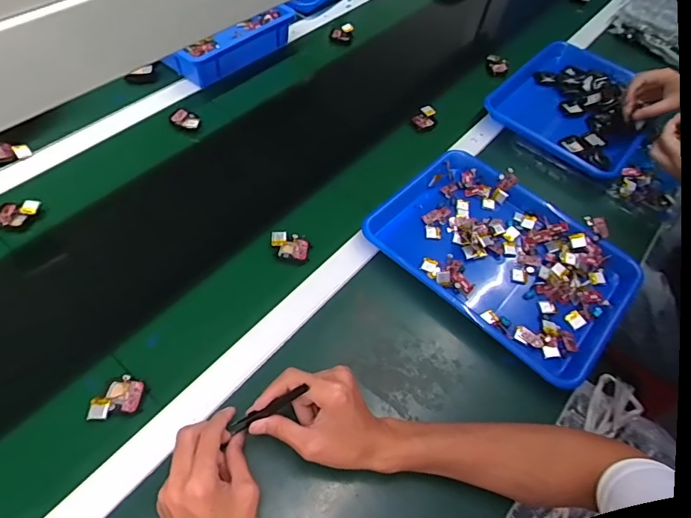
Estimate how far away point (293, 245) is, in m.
0.62
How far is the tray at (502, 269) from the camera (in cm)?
63.3
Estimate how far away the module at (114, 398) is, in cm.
48.6
